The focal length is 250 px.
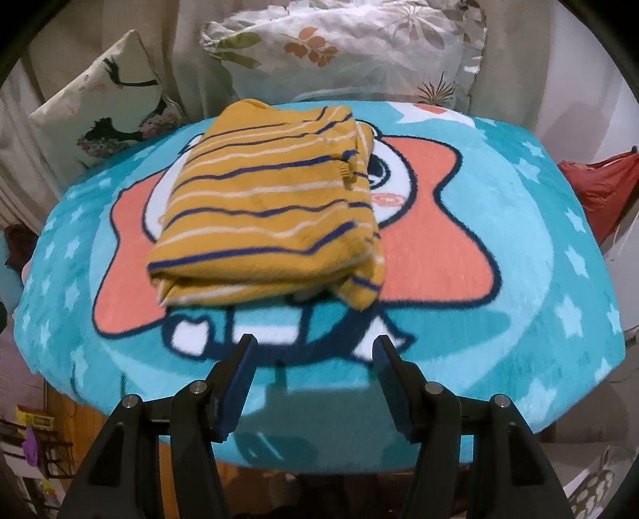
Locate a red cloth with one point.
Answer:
(599, 192)

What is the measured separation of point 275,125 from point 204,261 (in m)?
0.17

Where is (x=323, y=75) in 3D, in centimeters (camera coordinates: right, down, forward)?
(1.2, -32.6, 31.3)

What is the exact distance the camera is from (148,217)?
10.29 inches

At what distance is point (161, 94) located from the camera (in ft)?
1.04

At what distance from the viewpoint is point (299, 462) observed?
0.13 m

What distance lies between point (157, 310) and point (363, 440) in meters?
0.21

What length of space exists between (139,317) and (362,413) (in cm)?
21.7

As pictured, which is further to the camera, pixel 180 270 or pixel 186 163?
pixel 186 163

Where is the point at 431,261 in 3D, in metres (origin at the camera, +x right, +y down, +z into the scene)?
(0.100, -0.009, 0.198)

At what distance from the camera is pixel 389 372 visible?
0.09m

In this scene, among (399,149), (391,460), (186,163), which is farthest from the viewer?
(399,149)

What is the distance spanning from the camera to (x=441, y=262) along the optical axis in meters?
0.20

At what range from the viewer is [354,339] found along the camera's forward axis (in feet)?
0.57

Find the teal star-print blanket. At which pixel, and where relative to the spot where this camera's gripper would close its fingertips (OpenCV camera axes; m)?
(519, 280), offset (0.196, -0.028, 0.049)

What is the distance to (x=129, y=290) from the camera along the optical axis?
8.32 inches

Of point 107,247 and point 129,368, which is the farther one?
point 107,247

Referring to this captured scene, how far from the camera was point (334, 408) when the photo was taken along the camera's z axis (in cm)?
15.0

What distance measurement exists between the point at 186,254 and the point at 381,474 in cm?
21.1
